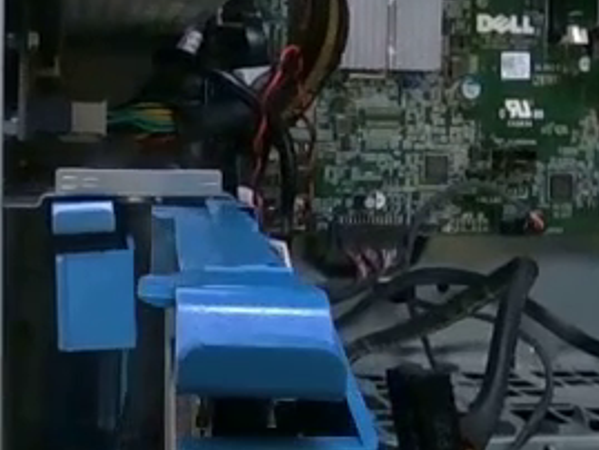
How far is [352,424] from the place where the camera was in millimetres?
103

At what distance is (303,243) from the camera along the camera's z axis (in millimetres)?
387

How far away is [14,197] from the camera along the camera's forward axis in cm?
23.0

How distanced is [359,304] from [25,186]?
0.644 ft

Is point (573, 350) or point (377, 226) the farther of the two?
point (573, 350)

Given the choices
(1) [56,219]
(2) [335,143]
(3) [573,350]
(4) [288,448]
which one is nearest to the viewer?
(4) [288,448]

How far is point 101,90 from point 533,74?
19.0 cm

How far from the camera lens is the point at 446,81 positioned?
15.50 inches

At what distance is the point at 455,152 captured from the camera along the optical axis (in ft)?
1.307

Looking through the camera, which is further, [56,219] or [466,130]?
[466,130]

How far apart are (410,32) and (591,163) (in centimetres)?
10.5

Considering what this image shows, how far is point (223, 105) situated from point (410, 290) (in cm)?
13.3

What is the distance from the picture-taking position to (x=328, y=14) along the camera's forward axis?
1.010 feet

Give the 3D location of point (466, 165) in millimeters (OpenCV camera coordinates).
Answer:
(71, -26, 400)

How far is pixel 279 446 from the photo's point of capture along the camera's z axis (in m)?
0.099

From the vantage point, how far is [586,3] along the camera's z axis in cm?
38.0

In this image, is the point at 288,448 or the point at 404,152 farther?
the point at 404,152

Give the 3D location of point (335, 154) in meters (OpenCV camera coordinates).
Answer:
(0.014, -0.030, 0.383)

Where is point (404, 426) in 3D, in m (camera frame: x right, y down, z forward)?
(0.021, 0.042, 0.193)

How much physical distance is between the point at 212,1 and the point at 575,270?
24.5cm

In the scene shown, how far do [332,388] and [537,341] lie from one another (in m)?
0.335

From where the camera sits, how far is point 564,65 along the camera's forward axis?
40.8 centimetres

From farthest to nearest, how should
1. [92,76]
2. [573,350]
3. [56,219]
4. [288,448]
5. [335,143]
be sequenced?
[573,350], [335,143], [92,76], [56,219], [288,448]
